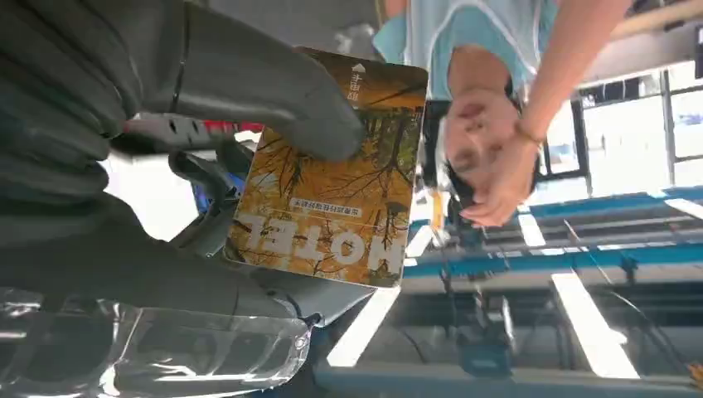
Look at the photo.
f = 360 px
The point at x=489, y=142 appears at a camera distance of 59.8 cm.
Between the point at x=137, y=125 and the point at x=444, y=26, the one that comes first in depth is the point at x=444, y=26.
The point at x=486, y=127 and the point at x=125, y=139 differ in depth, and the closer of them is the point at x=486, y=127.
Relative to the camera, the point at x=474, y=64 sits at a depth of 64.4 cm.
